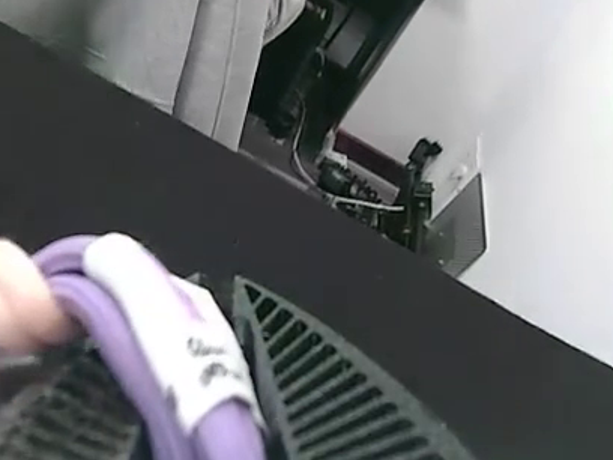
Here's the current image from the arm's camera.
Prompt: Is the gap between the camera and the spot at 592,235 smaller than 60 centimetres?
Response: nope

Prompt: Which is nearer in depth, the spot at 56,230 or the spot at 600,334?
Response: the spot at 56,230

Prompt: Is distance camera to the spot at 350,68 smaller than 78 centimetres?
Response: nope

